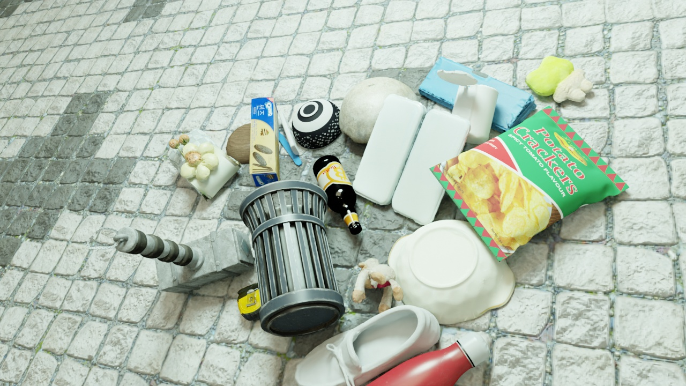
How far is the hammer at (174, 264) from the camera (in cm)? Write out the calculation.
Opposite edges: (116, 249), (252, 252)
True span parallel to the image plane ≈ 23.6 cm
Apparent span = √((252 - 116)² + (252 - 249)²) = 136 px
Focal length ≈ 490 px
Depth = focal length × true span / apparent span = 490 × 23.6 / 136 = 85.0 cm
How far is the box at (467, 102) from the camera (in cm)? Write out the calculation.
Opposite edges: (453, 70), (481, 144)
True span parallel to the image plane ≈ 14.3 cm
Apparent span = √((481 - 453)² + (144 - 70)²) = 79 px
Depth = focal length × true span / apparent span = 490 × 14.3 / 79 = 88.7 cm
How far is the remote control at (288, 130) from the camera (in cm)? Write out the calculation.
Opposite edges: (277, 108), (298, 155)
True span parallel to the image plane ≈ 11.7 cm
Apparent span = √((298 - 277)² + (155 - 108)²) = 51 px
Depth = focal length × true span / apparent span = 490 × 11.7 / 51 = 112.4 cm
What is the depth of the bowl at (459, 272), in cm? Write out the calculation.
Opposite edges: (402, 301), (495, 257)
True span parallel to the image plane ≈ 16.9 cm
Apparent span = √((495 - 402)² + (301 - 257)²) = 103 px
Depth = focal length × true span / apparent span = 490 × 16.9 / 103 = 80.4 cm
